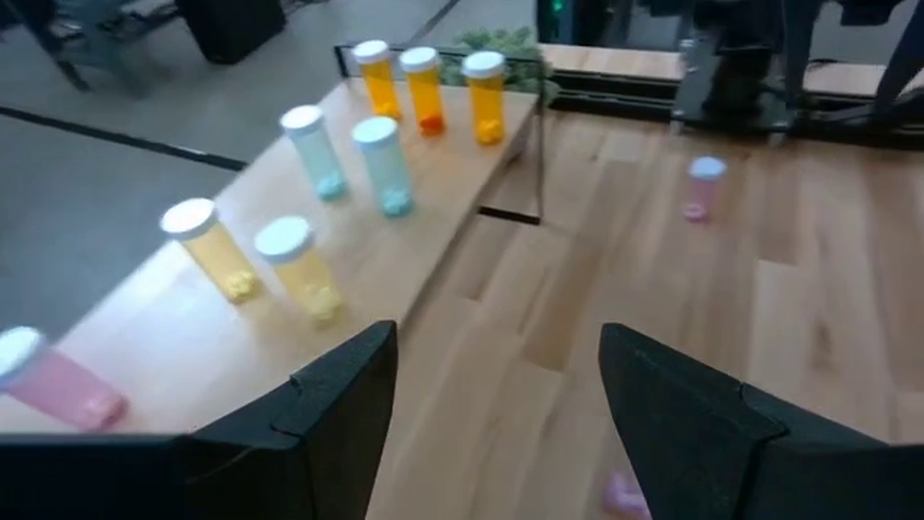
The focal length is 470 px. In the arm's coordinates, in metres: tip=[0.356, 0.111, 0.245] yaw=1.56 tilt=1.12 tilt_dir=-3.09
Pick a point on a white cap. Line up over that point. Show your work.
White cap: pixel (283, 240)
Where the gripper would land: below the image
Offset right in the image ≈ -0.103 m
Offset up in the image ≈ 0.099 m
Image right, in the arm's axes = (cos(yaw), sin(yaw)) = (cos(1.56), sin(1.56)) = (0.011, 1.000)
Image up, in the arm's axes = (-sin(yaw), cos(yaw)) = (-1.000, 0.011)
Move = offset right * image right + offset up * image up = -0.103 * (0.011, 1.000) + 0.099 * (-1.000, 0.011) = (-0.100, -0.102) m
Target = tip + move = (0.356, 0.111) + (-0.100, -0.102) = (0.256, 0.009) m
Distance to move = sqrt((-0.100)^2 + (-0.102)^2) = 0.143 m
Lined up already (within 0.02 m)? 0.143 >= 0.02, so no
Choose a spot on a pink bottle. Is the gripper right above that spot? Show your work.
Pink bottle: pixel (49, 383)
Where the gripper would land: below the image
Offset right in the image ≈ -0.206 m
Offset up in the image ≈ 0.043 m
Image right, in the arm's axes = (cos(yaw), sin(yaw)) = (cos(1.56), sin(1.56)) = (0.011, 1.000)
Image up, in the arm's axes = (-sin(yaw), cos(yaw)) = (-1.000, 0.011)
Move = offset right * image right + offset up * image up = -0.206 * (0.011, 1.000) + 0.043 * (-1.000, 0.011) = (-0.045, -0.206) m
Target = tip + move = (0.356, 0.111) + (-0.045, -0.206) = (0.311, -0.095) m
Distance to move = sqrt((-0.045)^2 + (-0.206)^2) = 0.211 m
Lined up (within 0.02 m)? 0.211 >= 0.02, so no
